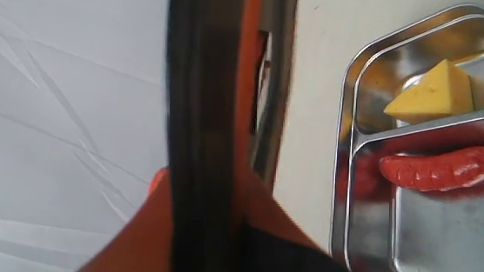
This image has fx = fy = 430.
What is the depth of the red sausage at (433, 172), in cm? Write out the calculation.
Actual size: about 2.6 cm
Endpoints: (431, 156), (435, 189)
Size in the image = sqrt((435 - 431)^2 + (189 - 156)^2) = 33 px
Distance from the camera = focal length * actual size / size in the image = 430 * 2.6 / 33 = 33.9 cm
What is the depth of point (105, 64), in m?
0.72
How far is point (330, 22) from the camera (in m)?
0.60
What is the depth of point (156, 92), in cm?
76.0
